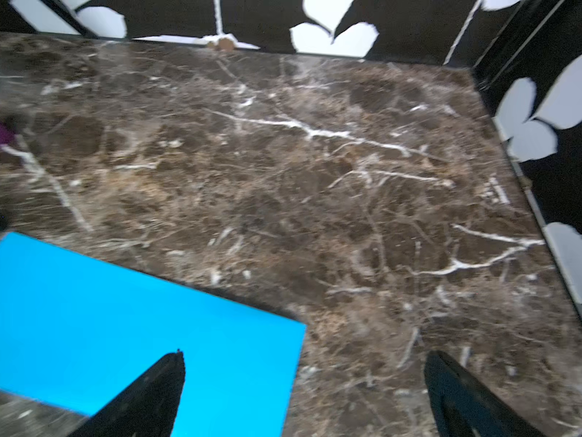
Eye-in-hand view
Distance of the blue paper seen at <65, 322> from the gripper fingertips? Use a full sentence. The blue paper seen at <65, 322> sits 23.4 cm from the gripper's fingertips.
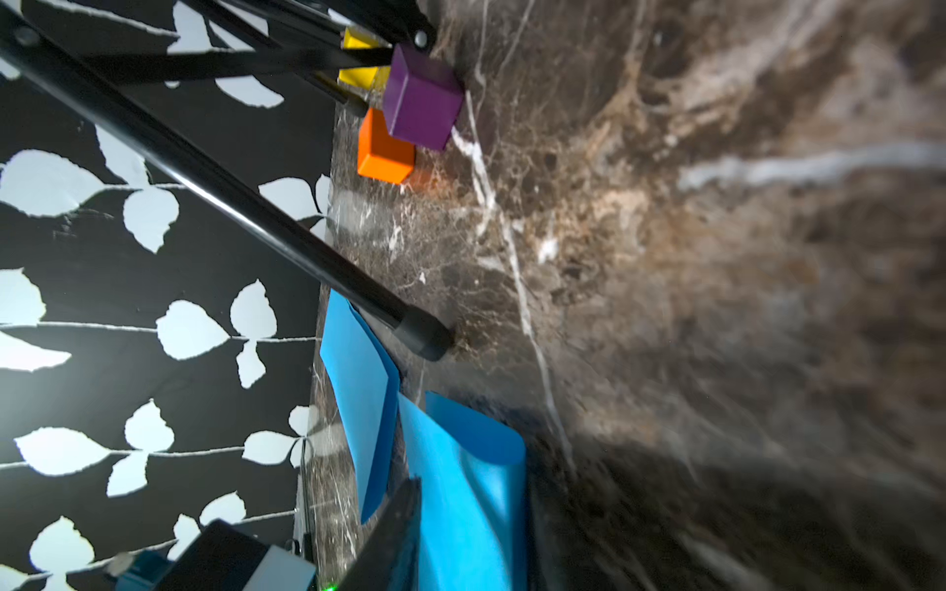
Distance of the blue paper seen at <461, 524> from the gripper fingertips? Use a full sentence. The blue paper seen at <461, 524> sits 1.0 cm from the gripper's fingertips.
